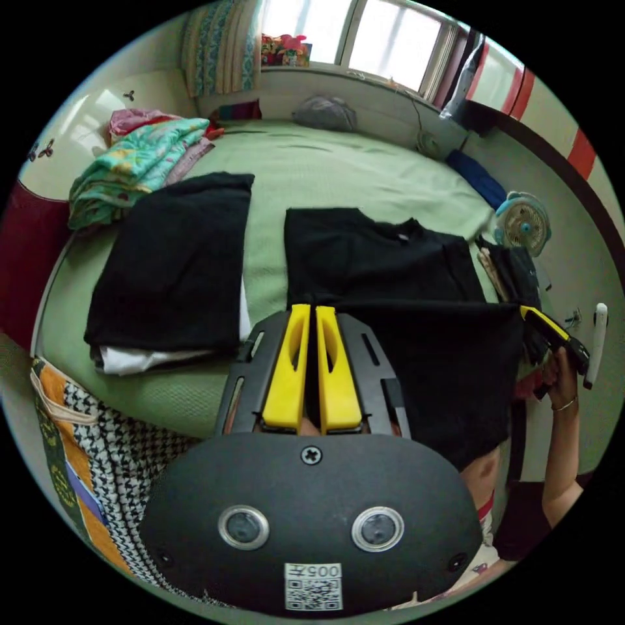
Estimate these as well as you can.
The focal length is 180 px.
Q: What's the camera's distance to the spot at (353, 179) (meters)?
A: 0.495 m
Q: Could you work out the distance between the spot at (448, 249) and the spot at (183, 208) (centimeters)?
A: 63.4 cm
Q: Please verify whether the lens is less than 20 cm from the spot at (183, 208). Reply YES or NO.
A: NO
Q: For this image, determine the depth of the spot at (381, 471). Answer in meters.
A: 0.043 m
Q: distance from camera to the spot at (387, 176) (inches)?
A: 22.5 in
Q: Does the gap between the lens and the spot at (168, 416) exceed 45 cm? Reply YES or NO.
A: NO
